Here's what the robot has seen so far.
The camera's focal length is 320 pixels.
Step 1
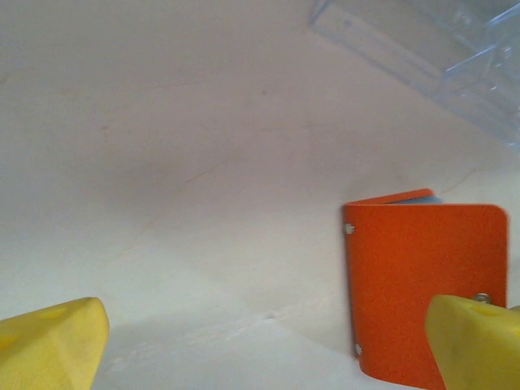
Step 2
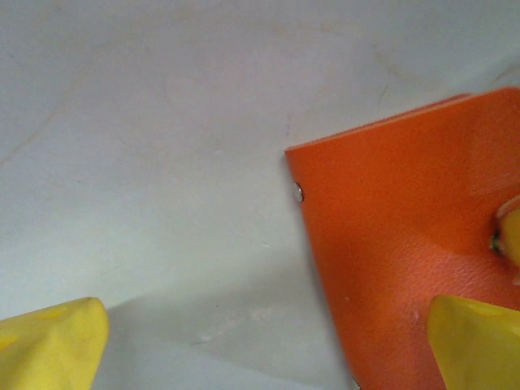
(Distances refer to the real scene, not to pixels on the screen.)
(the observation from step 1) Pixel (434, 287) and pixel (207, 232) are 0.123 meters apart.
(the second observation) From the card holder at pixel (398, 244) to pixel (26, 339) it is 0.103 meters.
